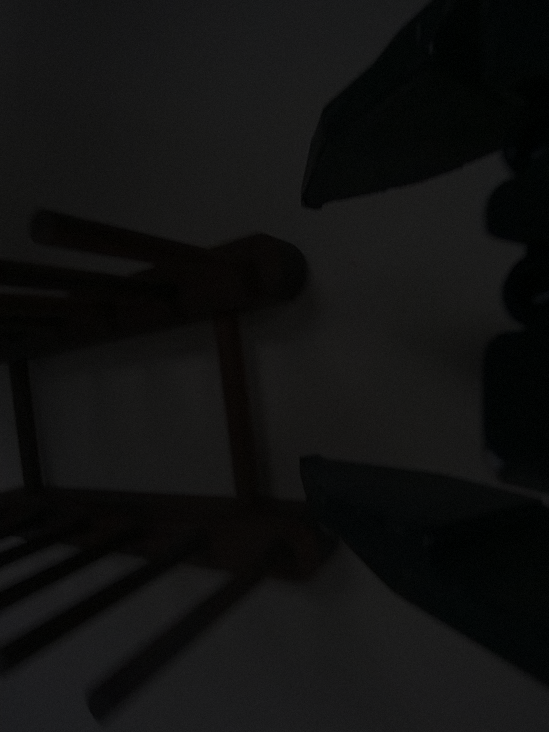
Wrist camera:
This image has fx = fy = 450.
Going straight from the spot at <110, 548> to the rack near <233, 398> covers 8cm.
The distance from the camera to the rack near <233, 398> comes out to 17cm.
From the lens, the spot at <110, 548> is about 18cm away.
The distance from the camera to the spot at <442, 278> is 14cm.
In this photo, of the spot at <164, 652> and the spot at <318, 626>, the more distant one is the spot at <318, 626>.
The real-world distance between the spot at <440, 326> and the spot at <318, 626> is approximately 12cm.
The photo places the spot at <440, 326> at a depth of 14cm.
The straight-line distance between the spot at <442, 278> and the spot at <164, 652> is 13cm.
